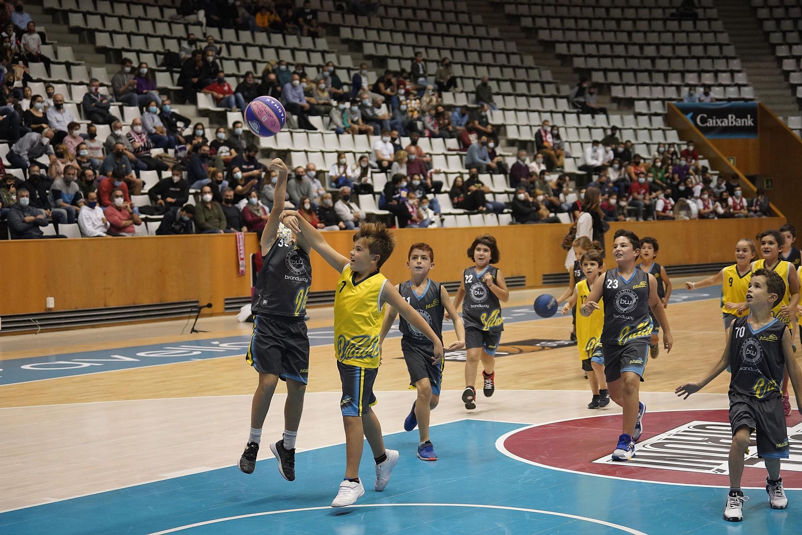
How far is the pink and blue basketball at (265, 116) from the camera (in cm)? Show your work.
Edge pixels: (244, 116), (285, 116)
Physical size ≈ 30.3 cm
Size in the image = 285 − 244 = 41 px
Focal length ≈ 960 px
Depth = focal length × physical size / size in the image = 960 × 30.3 / 41 = 709.5 cm
